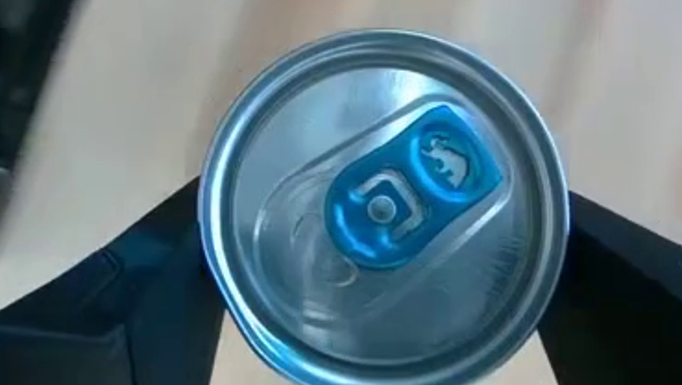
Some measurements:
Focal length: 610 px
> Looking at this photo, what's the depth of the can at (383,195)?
The range from the camera to the can at (383,195) is 8.5cm.
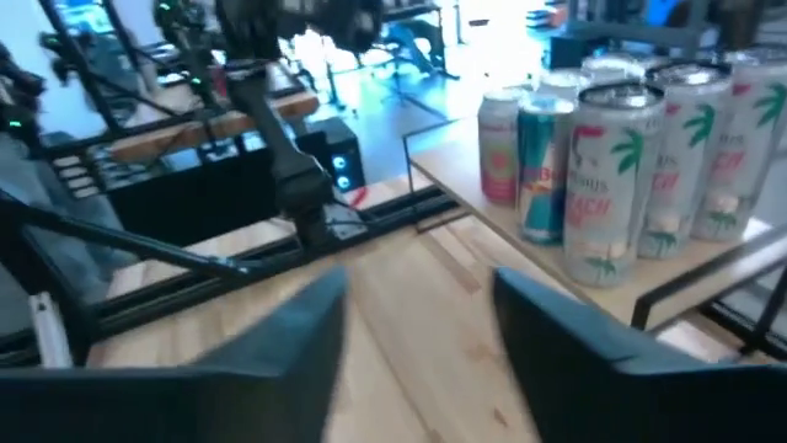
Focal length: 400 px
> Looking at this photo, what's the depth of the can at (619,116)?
The range from the camera to the can at (619,116) is 25.6cm.
